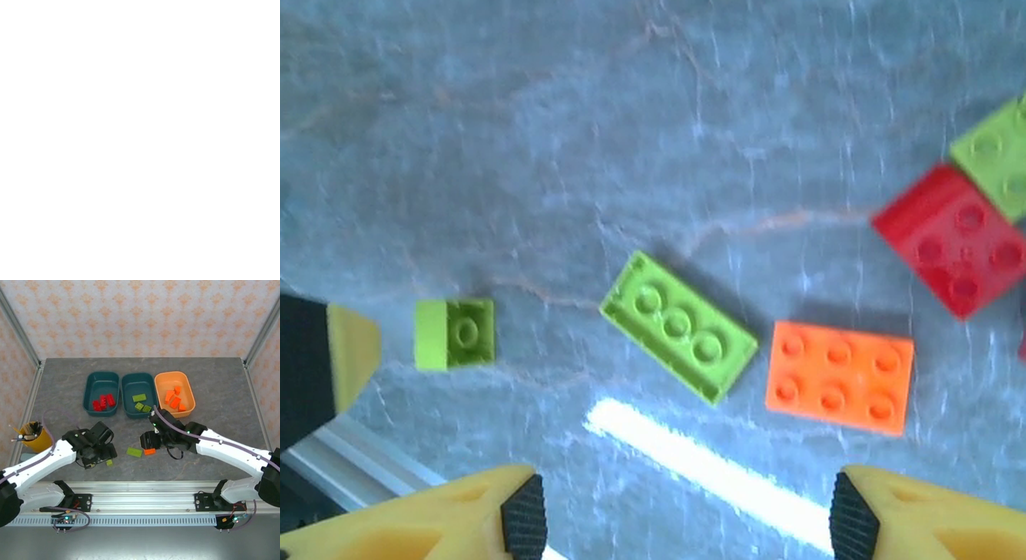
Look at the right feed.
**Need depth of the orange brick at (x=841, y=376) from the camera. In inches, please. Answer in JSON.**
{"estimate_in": 7.5}

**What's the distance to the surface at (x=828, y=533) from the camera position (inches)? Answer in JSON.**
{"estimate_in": 8.2}

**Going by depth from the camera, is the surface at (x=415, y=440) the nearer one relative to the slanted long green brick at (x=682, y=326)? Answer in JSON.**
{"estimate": false}

